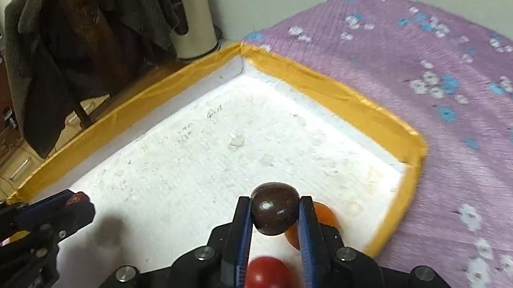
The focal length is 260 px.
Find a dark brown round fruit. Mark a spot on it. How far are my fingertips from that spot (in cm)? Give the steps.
Where the fingertips would meet: at (274, 211), depth: about 12.9 cm
Dark brown round fruit: at (275, 208), depth: about 10.3 cm
Ahead = object depth - fingertip depth = 10.3 - 12.9 = -2.6 cm
Right of the fingertips: about 0.0 cm
Down from the fingertips: about -0.8 cm
Straight-line distance = sqrt(ahead^2 + right^2 + down^2) = sqrt((-2.6)^2 + 0.0^2 + (-0.8)^2) = 2.7 cm
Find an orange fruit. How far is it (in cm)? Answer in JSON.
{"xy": [325, 214], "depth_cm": 14.5}
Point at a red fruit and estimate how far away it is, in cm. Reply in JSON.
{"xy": [268, 279], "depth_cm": 12.5}
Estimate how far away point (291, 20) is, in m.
0.398
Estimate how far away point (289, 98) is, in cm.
25.0
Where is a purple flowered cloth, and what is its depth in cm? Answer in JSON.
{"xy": [487, 98], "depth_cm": 23.2}
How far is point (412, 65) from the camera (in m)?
0.294
